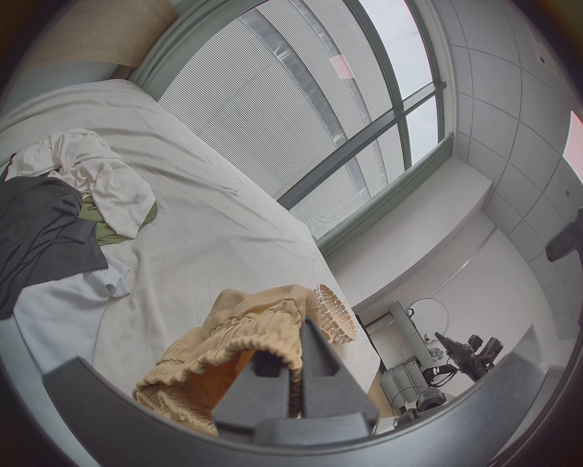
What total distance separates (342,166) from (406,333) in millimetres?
2242

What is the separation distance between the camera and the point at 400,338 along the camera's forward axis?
177.8 cm

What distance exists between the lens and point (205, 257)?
13.98 inches

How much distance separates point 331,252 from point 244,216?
1664 millimetres

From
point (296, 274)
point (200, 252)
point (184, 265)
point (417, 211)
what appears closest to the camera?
point (184, 265)

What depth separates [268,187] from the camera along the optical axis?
4.745 feet

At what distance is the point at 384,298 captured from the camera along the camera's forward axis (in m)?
2.177

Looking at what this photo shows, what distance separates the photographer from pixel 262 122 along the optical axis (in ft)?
3.388

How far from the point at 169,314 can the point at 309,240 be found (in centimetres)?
131.1

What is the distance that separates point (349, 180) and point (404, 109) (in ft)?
3.283

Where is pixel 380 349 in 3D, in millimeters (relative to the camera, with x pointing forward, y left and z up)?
(1877, -1364, -1779)

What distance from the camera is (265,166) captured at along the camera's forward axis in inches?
50.76

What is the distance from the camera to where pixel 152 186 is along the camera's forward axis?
322 millimetres

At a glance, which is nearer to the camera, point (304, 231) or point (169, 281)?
point (169, 281)

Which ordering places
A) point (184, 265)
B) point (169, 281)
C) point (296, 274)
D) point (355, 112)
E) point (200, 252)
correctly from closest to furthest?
point (169, 281) < point (184, 265) < point (200, 252) < point (296, 274) < point (355, 112)

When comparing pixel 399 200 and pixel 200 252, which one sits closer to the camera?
pixel 200 252

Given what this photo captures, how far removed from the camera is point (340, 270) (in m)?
2.099

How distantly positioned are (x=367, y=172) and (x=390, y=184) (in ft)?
1.391

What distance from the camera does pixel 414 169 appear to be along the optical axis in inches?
63.01

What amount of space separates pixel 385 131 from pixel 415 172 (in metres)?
0.803

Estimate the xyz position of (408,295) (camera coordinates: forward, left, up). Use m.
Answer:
(2.003, -1.820, -0.962)

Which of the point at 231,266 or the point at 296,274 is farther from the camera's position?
the point at 296,274

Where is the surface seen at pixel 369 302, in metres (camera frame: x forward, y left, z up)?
(2.073, -1.165, -1.024)
